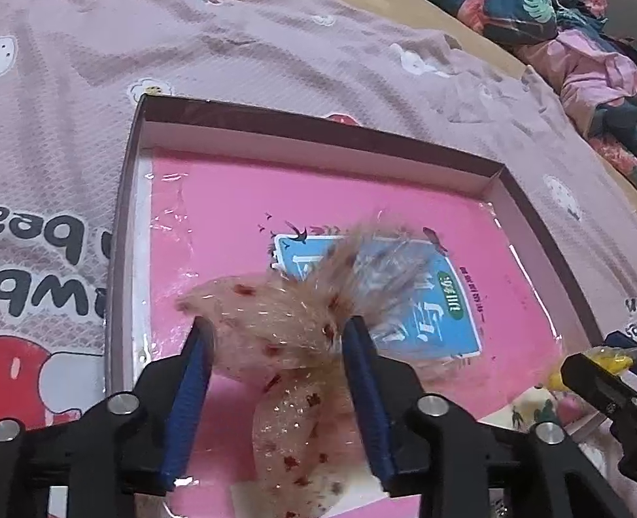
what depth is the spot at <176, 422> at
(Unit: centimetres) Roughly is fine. ~8 cm
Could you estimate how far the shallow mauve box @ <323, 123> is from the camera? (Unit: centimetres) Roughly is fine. ~25 cm
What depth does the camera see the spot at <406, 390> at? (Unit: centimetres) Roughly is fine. ~9 cm
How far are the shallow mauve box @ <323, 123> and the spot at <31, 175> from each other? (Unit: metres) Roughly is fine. ~0.18 m
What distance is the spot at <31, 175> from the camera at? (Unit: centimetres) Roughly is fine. ~17 cm
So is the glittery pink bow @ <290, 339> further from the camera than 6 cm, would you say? yes
